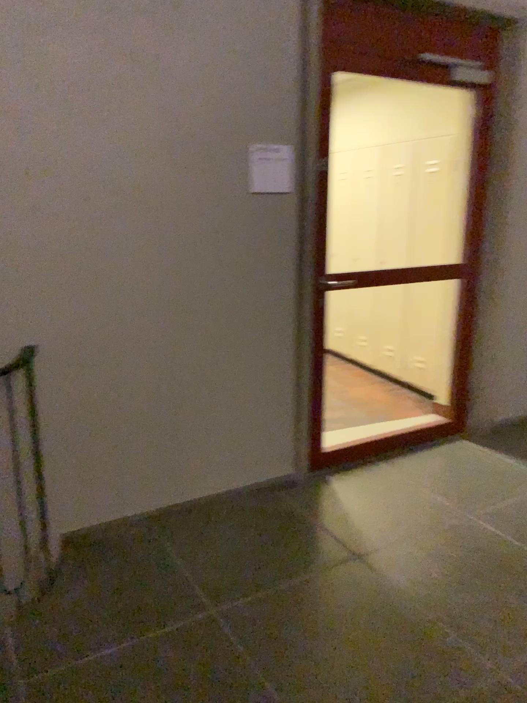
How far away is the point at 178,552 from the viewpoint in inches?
98.0

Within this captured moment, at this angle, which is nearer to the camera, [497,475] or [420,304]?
[497,475]

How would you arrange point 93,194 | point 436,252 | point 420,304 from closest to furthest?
1. point 93,194
2. point 436,252
3. point 420,304

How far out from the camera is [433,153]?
409 cm

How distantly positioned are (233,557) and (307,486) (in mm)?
723

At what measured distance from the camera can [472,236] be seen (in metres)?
3.47

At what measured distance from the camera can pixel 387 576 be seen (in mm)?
2336

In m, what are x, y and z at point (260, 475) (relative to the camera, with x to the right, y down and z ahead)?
(-0.01, 0.67, 3.00)

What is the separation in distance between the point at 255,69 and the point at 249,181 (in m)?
0.47

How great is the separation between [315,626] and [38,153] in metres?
1.99

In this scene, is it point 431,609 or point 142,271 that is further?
point 142,271

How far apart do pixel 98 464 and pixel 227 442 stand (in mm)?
626

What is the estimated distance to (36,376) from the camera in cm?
235

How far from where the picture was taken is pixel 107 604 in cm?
217

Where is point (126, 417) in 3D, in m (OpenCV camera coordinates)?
(-0.60, 0.32, 2.58)

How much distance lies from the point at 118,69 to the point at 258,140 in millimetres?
658

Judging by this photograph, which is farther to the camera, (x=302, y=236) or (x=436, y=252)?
(x=436, y=252)

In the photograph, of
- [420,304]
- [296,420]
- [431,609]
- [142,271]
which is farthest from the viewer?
[420,304]

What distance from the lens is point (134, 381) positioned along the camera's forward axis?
2566 millimetres

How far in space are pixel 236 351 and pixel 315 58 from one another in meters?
1.38

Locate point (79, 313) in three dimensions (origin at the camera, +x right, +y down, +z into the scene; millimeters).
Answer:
(-743, -125, 2381)

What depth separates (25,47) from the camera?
2.09m

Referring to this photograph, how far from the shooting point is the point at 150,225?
2449 mm
